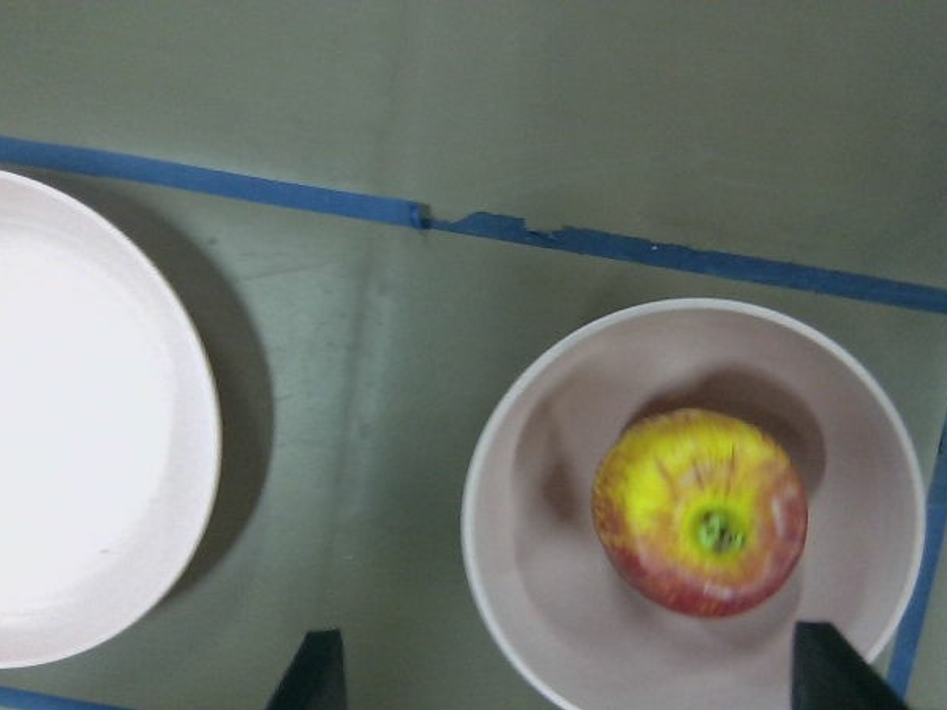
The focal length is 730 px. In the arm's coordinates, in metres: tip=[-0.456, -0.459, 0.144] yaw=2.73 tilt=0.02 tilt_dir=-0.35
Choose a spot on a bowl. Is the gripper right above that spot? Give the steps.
Bowl: pixel (650, 672)
Going straight down, the gripper lands at: (544, 486)
Gap right in the picture ≈ 0.040 m
Gap up in the picture ≈ -0.066 m
Picture right, in the arm's axes = (cos(yaw), sin(yaw)) = (cos(2.73), sin(2.73)) = (-0.916, 0.400)
Picture up, in the arm's axes = (-sin(yaw), cos(yaw)) = (-0.400, -0.916)
Move = gap right × picture right + gap up × picture up = 0.040 × (-0.916, 0.400) + (-0.066) × (-0.400, -0.916) = (-0.010, 0.076) m
Target = tip + move = (-0.456, -0.459) + (-0.010, 0.076) = (-0.466, -0.383) m
Length of the move = √((-0.010)² + 0.076²) = 0.077 m
Lined up (within 0.02 m)? 0.077 ≥ 0.02, so no
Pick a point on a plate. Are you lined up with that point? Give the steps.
Plate: pixel (106, 391)
Going straight down, the gripper lands at: (544, 486)
Gap right in the picture ≈ -0.180 m
Gap up in the picture ≈ 0.040 m
Picture right, in the arm's axes = (cos(yaw), sin(yaw)) = (cos(2.73), sin(2.73)) = (-0.916, 0.400)
Picture up, in the arm's axes = (-sin(yaw), cos(yaw)) = (-0.400, -0.916)
Move = gap right × picture right + gap up × picture up = -0.180 × (-0.916, 0.400) + 0.040 × (-0.400, -0.916) = (0.149, -0.109) m
Target = tip + move = (-0.456, -0.459) + (0.149, -0.109) = (-0.307, -0.568) m
Length of the move = √(0.149² + (-0.109)²) = 0.185 m
Lined up (within 0.02 m)? 0.185 ≥ 0.02, so no
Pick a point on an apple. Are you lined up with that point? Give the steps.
Apple: pixel (699, 497)
Going straight down, the gripper lands at: (544, 486)
Gap right in the picture ≈ 0.050 m
Gap up in the picture ≈ 0.010 m
Picture right, in the arm's axes = (cos(yaw), sin(yaw)) = (cos(2.73), sin(2.73)) = (-0.916, 0.400)
Picture up, in the arm's axes = (-sin(yaw), cos(yaw)) = (-0.400, -0.916)
Move = gap right × picture right + gap up × picture up = 0.050 × (-0.916, 0.400) + 0.010 × (-0.400, -0.916) = (-0.050, 0.011) m
Target = tip + move = (-0.456, -0.459) + (-0.050, 0.011) = (-0.506, -0.448) m
Length of the move = √((-0.050)² + 0.011²) = 0.051 m
Lined up (within 0.02 m)? 0.051 ≥ 0.02, so no
